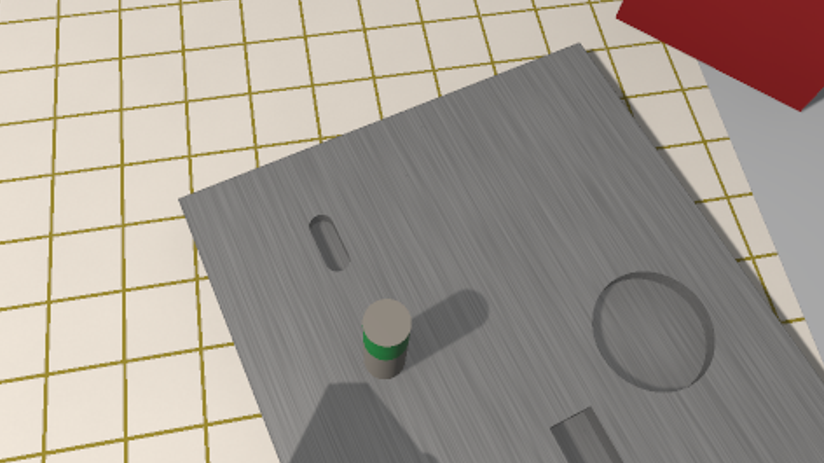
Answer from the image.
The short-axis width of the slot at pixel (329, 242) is 0.6 cm.
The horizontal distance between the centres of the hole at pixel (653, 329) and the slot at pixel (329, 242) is 7.9 cm.
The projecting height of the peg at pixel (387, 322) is 2.8 cm.
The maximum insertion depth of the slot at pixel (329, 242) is 0.4 cm.
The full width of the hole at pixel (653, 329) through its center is 2.9 cm.
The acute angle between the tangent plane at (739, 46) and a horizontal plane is 90°.
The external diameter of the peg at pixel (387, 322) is 0.9 cm.
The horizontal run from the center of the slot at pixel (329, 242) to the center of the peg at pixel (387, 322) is 3.1 cm.
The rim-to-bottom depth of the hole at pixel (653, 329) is 0.5 cm.
